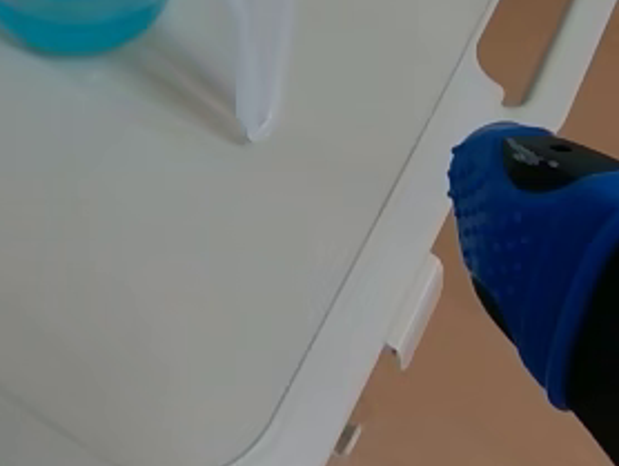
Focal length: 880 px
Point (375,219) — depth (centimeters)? Roughly 33.3 centimeters from the viewpoint.
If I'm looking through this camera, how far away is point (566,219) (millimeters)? Approximately 96 millimeters.
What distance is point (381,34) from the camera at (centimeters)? It's about 36.2 centimeters away.
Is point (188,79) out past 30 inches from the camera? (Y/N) N
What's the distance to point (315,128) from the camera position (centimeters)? Approximately 34.0 centimeters.
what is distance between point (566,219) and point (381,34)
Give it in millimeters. Close to 277 millimeters.
